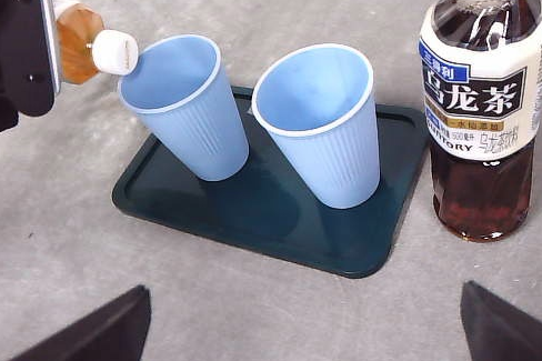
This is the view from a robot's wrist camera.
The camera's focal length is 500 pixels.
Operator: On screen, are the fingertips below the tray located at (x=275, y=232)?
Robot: Yes
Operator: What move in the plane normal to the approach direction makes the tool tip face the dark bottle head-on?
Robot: 3.4 inches to the right, 0.7 inches up
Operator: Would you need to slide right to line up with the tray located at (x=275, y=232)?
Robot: No
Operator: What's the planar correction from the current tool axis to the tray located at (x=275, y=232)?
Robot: 0.9 inches to the left, 4.4 inches down
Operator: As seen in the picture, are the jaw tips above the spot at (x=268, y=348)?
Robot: Yes
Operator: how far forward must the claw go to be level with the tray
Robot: 10.0 inches
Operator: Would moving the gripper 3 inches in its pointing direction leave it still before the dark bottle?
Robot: Yes
